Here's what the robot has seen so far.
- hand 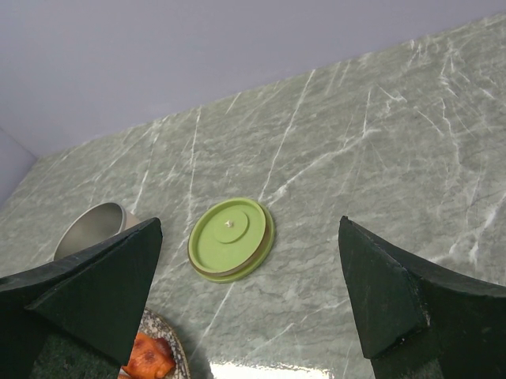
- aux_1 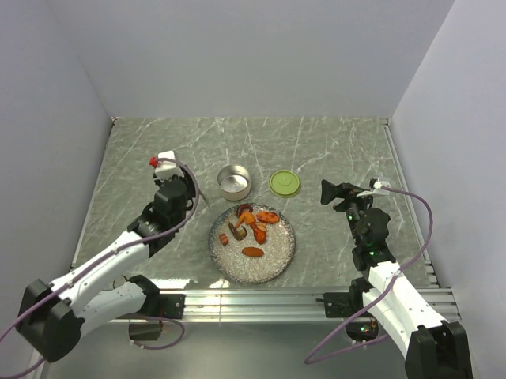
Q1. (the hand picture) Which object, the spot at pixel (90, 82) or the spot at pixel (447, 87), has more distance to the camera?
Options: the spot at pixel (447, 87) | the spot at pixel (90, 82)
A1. the spot at pixel (90, 82)

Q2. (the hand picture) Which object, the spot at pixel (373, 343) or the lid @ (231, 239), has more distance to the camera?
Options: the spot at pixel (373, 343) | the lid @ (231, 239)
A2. the lid @ (231, 239)

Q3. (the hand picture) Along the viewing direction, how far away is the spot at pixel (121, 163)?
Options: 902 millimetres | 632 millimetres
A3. 632 millimetres

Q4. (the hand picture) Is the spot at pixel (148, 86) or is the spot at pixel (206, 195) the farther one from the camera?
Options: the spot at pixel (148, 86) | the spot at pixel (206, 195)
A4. the spot at pixel (148, 86)

